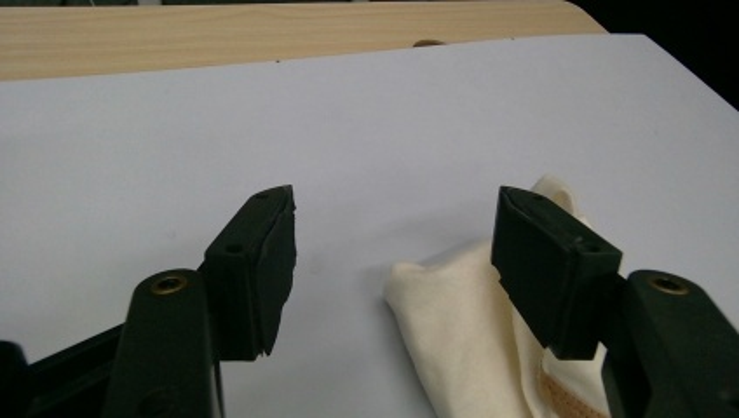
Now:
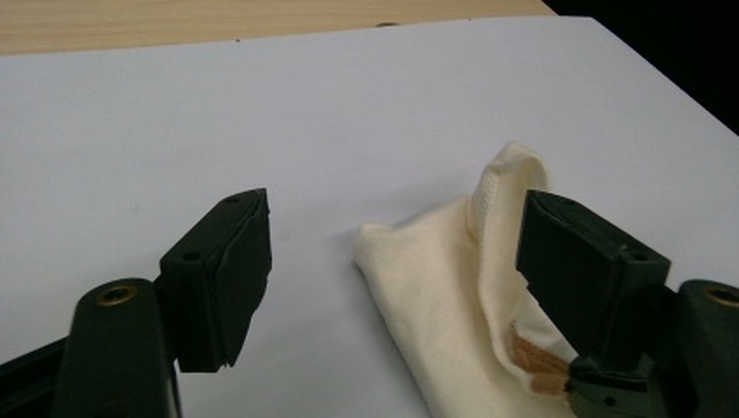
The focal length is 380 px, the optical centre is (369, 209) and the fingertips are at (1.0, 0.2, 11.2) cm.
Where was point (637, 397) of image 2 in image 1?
out of view
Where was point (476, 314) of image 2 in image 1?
[509, 365]
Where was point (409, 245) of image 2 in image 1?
[442, 288]
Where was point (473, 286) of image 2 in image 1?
[508, 333]
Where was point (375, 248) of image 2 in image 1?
[408, 289]
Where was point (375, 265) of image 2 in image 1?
[407, 307]
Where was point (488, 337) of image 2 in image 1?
[520, 383]
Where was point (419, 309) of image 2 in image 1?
[450, 357]
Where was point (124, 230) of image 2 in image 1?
[162, 257]
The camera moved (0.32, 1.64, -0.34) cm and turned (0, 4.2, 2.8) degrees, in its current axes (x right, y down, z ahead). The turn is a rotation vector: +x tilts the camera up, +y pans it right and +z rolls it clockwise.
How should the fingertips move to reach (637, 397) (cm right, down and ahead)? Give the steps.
Same point in image 1: out of view, so can't triangulate
Depth ≈ 9.9 cm
Right of the camera = (x - centre x) · depth / focal length = (637 - 369) · 9.9 / 380 = 7.0 cm
Down from the camera = (y - centre y) · depth / focal length = (397 - 209) · 9.9 / 380 = 4.9 cm
From the fingertips = (right, down, depth) - fingertips = (7.0, 4.9, 9.9) - (1.0, 0.2, 11.2) = (6.0, 4.7, -1.3) cm
Between the fingers? no
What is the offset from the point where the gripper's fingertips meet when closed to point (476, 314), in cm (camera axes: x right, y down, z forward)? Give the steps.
Same point in image 1: (509, 365)
Lens distortion: small
Corrected for the turn = (509, 365) rotated by (0, -4.2, -2.8) degrees = (485, 355)
Disparity in y = 355 - 314 = 41 px
Pixels from centre = 355 - 209 = 146 px
Depth = (focal length · move down - pixels from centre · move ahead) / disparity = (380 · 1.64 - 146 · (-0.34)) / 41 = (623.2 - (-49.64)) / 41 = 672.84 / 41 = 16.4 cm
Right of the camera = (x - centre x) · depth / focal length = (476 - 369) · 16.4 / 380 = 4.6 cm
Down from the camera = (y - centre y) · depth / focal length = (314 - 209) · 16.4 / 380 = 4.5 cm
From the fingertips = (right, down, depth) - fingertips = (4.6, 4.5, 16.4) - (1.0, 0.2, 11.2) = (3.6, 4.3, 5.2) cm
Between the fingers? no
